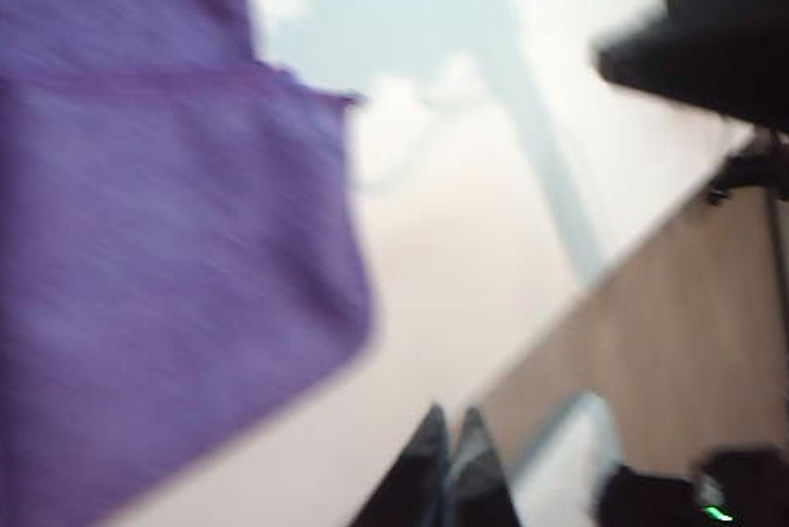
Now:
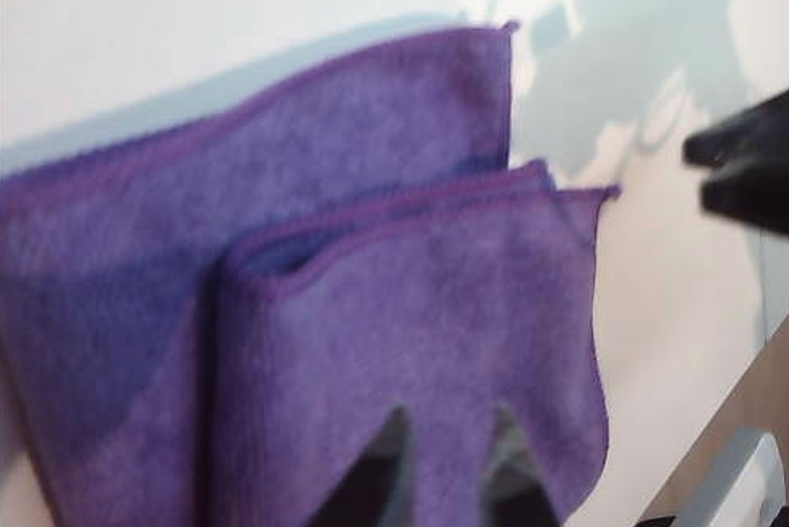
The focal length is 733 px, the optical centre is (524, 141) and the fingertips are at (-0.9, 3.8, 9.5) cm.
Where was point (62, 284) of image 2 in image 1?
out of view
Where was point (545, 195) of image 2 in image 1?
[285, 87]
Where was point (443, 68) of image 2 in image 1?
out of view
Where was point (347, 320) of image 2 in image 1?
[107, 156]
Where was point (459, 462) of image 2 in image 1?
[226, 299]
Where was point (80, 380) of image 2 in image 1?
out of view
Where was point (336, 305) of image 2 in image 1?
[94, 139]
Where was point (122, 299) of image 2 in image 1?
out of view
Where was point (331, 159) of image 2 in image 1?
[82, 31]
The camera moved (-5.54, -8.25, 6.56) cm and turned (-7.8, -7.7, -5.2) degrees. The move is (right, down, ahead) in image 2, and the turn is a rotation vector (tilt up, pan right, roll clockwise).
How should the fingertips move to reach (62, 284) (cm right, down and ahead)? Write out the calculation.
Same point in image 1: out of view, so can't triangulate
Depth by eye ≈ 12.7 cm
Right of the camera = (x - centre x) × depth / focal length = (62 - 524) × 12.7 / 733 = -8.0 cm
Down from the camera = (y - centre y) × depth / focal length = (284 - 141) × 12.7 / 733 = 2.5 cm
Offset = (right, down, depth) - fingertips = (-8.0, 2.5, 12.7) - (-0.9, 3.8, 9.5) = (-7.1, -1.3, 3.2) cm
Between the fingers? no
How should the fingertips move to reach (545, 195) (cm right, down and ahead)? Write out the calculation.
Same point in image 1: (285, 87)
Lens distortion: small
Corrected for the turn = (285, 87) rotated by (7.8, 7.7, 5.2) degrees = (396, -28)
Parallax in y = -28 - 195 = -223 px
Pixels from centre = -28 - 141 = -169 px
Depth = (focal length × move down - pixels from centre × move ahead) / parallax = (733 × (-8.25) - (-169) × 6.56) / (-223) = (-6047.25 - (-1108.64)) / (-223) = -4938.61 / (-223) = 22.1 cm
Right of the camera = (x - centre x) × depth / focal length = (545 - 524) × 22.1 / 733 = 0.6 cm
Down from the camera = (y - centre y) × depth / focal length = (195 - 141) × 22.1 / 733 = 1.6 cm
Offset = (right, down, depth) - fingertips = (0.6, 1.6, 22.1) - (-0.9, 3.8, 9.5) = (1.5, -2.2, 12.6) cm
Between the fingers? no
